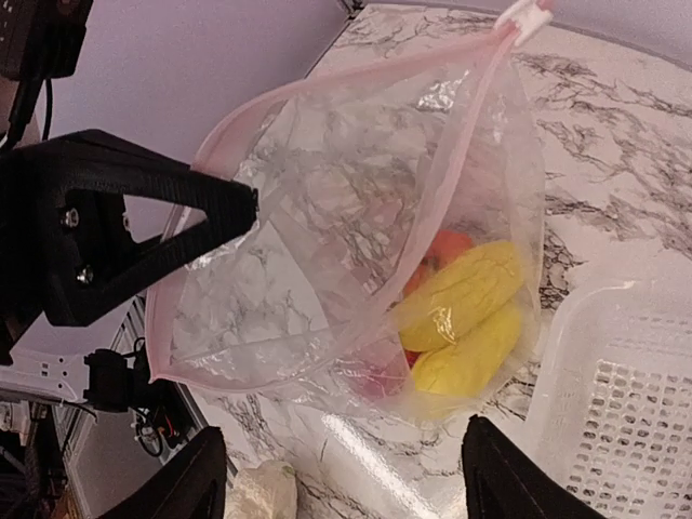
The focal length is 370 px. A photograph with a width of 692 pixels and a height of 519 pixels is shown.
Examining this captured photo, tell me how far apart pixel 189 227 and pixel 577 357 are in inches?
12.09

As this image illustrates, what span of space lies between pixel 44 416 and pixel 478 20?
157.9 centimetres

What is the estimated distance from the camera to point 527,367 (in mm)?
286

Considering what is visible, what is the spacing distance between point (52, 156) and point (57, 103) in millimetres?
488

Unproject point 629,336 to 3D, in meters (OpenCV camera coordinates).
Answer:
(0.246, 0.068, 0.242)

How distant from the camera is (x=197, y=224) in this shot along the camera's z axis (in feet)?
0.40

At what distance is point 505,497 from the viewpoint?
63 millimetres

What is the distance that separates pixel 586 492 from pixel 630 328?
0.14 metres

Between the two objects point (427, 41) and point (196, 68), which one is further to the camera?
point (196, 68)

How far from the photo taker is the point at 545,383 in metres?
0.19

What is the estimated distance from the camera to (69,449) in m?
0.70

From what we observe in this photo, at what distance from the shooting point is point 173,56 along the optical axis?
1.614 ft

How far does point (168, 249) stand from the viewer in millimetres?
120

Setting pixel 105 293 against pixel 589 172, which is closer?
pixel 105 293

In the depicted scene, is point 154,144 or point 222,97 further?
point 222,97

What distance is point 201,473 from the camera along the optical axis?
3.01 inches

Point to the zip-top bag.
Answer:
(324, 249)

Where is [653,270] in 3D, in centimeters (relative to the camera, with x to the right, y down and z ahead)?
(27.6, 1.3, 24.4)
